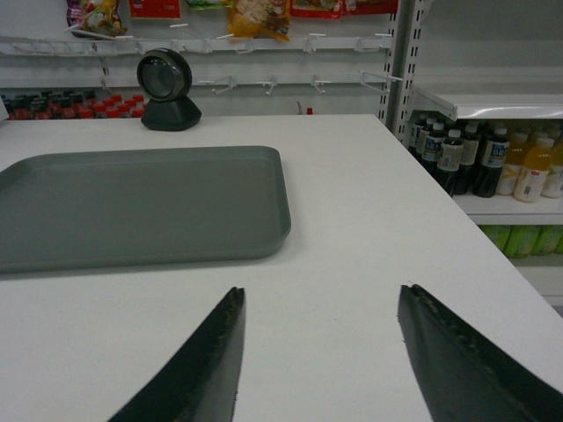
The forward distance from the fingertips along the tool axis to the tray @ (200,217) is 240 mm.
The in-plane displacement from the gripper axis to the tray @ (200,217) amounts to 105 mm to the left and 117 mm down.
